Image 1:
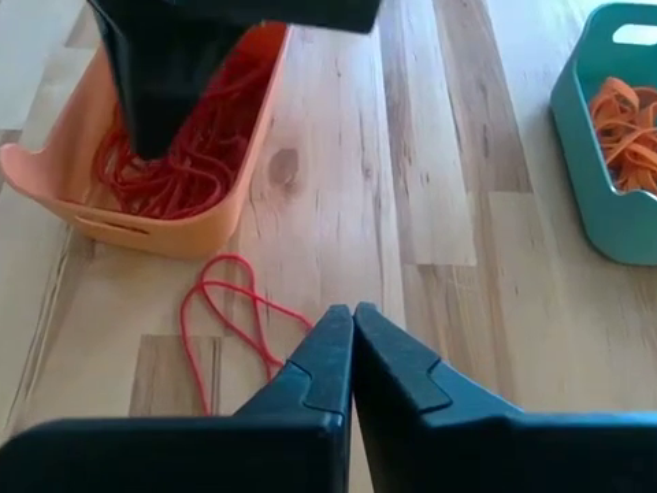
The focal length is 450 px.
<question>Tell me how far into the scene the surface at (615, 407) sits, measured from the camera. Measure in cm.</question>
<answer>Approximately 22.5 centimeters</answer>
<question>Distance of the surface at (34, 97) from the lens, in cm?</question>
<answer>Approximately 26.5 centimeters</answer>
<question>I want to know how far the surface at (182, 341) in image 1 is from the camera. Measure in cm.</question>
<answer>Approximately 21.3 centimeters</answer>
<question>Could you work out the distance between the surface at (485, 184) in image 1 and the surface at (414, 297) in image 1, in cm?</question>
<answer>Approximately 9.0 centimeters</answer>
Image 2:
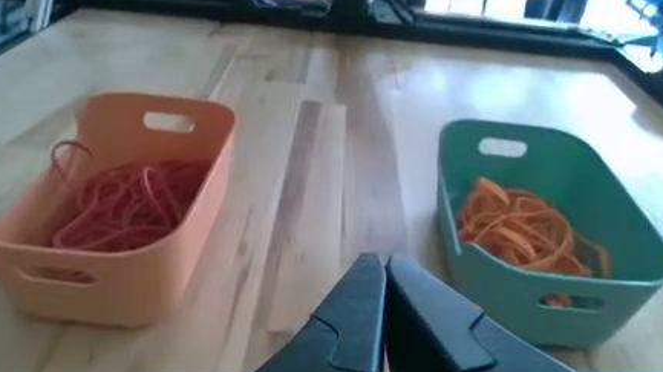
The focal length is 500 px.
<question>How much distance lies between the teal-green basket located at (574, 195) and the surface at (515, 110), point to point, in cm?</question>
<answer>Approximately 19.9 centimeters</answer>
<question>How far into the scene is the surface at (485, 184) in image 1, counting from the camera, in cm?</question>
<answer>Approximately 27.4 centimeters</answer>
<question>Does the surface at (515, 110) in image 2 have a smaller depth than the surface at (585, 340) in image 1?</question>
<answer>No</answer>
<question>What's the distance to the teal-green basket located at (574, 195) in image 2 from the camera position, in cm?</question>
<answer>Approximately 33.5 centimeters</answer>
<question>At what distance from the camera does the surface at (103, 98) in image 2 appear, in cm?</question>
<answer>Approximately 32.8 centimeters</answer>
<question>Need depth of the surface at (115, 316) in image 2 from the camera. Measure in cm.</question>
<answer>Approximately 23.7 centimeters</answer>
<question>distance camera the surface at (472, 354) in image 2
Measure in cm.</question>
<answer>Approximately 6.3 centimeters</answer>
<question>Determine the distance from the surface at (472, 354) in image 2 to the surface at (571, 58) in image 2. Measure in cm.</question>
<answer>Approximately 71.5 centimeters</answer>
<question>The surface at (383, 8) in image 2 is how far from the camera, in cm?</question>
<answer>Approximately 69.3 centimeters</answer>
